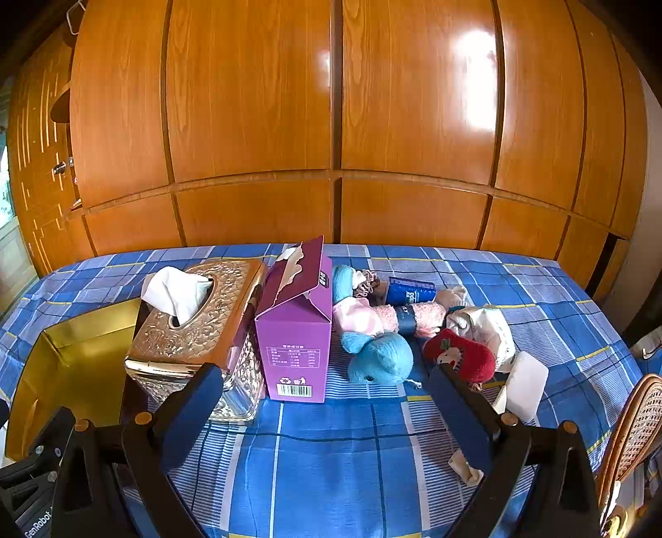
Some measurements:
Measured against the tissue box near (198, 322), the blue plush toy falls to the right in the image.
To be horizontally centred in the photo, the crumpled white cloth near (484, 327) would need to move left.
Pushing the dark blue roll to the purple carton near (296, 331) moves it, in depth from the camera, closer
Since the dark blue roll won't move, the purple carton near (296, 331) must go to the right in the image to meet it.
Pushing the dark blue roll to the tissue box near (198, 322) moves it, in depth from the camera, closer
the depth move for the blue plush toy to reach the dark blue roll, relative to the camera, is farther
